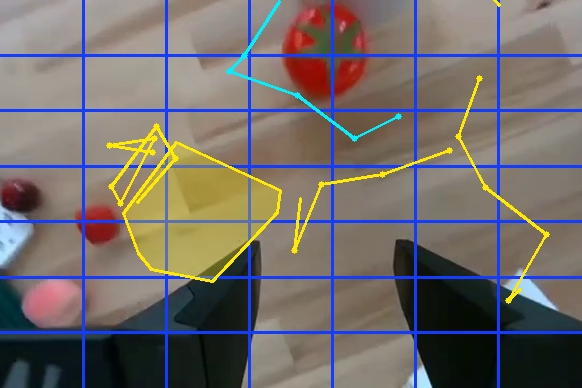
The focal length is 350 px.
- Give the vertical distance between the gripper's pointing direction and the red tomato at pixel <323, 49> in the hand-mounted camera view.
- Up: 2.5 inches.
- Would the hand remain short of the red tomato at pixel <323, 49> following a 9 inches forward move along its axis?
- No.
